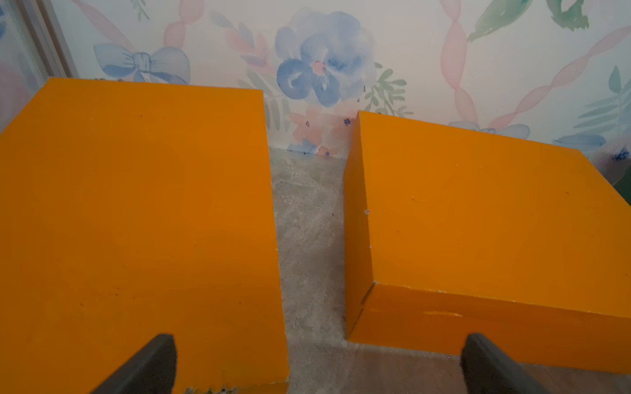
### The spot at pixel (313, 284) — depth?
36.0 cm

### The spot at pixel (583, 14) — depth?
37.3 cm

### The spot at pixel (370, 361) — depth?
31.5 cm

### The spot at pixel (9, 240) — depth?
22.2 cm

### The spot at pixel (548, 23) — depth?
38.3 cm

